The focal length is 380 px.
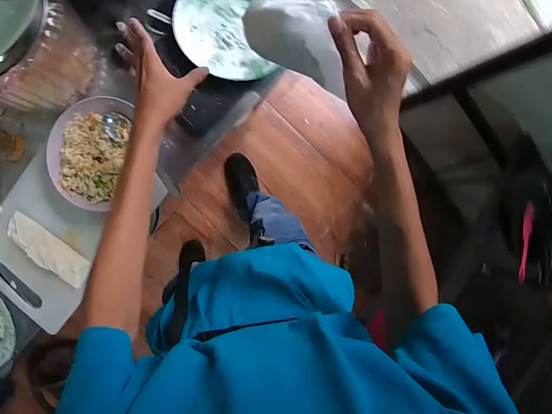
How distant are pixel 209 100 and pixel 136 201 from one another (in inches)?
12.21

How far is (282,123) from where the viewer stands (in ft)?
4.83

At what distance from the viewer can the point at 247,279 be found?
22.71 inches

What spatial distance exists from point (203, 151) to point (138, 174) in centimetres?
27.4

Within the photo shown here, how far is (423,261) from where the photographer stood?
393 mm

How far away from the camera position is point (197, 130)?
0.65 meters

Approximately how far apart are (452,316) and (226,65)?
53.2 cm

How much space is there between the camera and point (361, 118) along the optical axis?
1.180ft

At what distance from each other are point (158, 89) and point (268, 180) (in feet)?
3.35

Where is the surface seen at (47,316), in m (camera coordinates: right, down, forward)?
(-0.435, 0.227, 0.615)

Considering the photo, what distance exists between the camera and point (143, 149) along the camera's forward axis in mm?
405

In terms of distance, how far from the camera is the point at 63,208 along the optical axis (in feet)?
1.98

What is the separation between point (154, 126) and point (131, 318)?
224 mm

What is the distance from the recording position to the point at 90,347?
320mm

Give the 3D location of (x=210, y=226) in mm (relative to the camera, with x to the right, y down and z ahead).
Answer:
(-257, 76, 1452)

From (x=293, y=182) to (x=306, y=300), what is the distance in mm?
966

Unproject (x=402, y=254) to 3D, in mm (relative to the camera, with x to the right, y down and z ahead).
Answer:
(144, 52, 398)

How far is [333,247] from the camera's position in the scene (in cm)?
152.1
